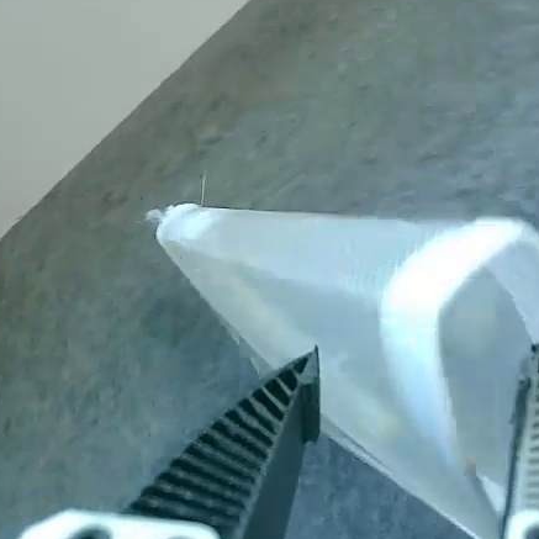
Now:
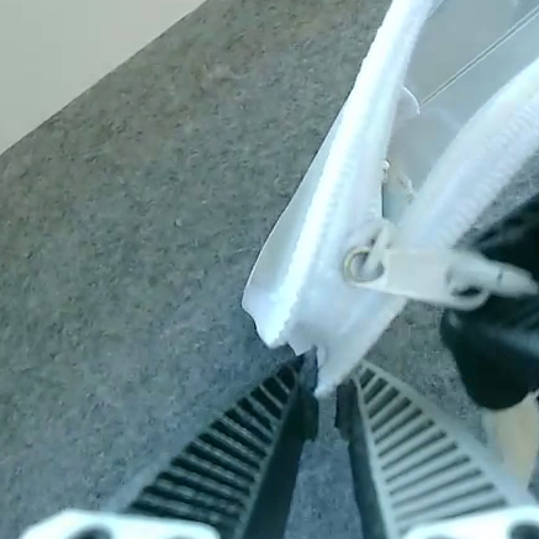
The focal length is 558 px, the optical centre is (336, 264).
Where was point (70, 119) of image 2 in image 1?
[71, 189]
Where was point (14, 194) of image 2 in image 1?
[29, 269]
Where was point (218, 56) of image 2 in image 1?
[207, 116]
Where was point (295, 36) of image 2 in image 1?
[275, 92]
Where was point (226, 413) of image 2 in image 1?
on the gripper
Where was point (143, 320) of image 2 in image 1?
[173, 380]
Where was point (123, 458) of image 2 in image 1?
hidden
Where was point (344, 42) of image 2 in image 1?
[322, 95]
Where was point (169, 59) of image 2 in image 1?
[158, 123]
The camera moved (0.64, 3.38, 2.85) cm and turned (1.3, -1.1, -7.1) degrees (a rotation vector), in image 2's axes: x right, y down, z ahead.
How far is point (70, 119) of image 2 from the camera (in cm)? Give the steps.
In image 1: (71, 189)
Lens distortion: small
Corrected for the turn = (71, 189) rotated by (-1.3, 1.1, 7.1) degrees = (95, 171)
Shift in y = 171 − 119 = 52 px
Pixels from centre = 171 − 264 = -93 px
Depth = (focal length × move down − pixels from centre × move ahead) ÷ shift = (558 × 3.38 − (-93) × 2.85) ÷ 52 = (1886.04 − (-265.05)) ÷ 52 = 2151.09 ÷ 52 = 41.4 cm
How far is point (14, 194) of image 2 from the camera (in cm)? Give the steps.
In image 1: (29, 269)
Lens distortion: small
Corrected for the turn = (29, 269) rotated by (-1.3, 1.1, 7.1) degrees = (44, 245)
Shift in y = 245 − 194 = 51 px
Pixels from centre = 245 − 264 = -19 px
Depth = (focal length × move down − pixels from centre × move ahead) ÷ shift = (558 × 3.38 − (-19) × 2.85) ÷ 51 = (1886.04 − (-54.15)) ÷ 51 = 1940.19 ÷ 51 = 38.0 cm
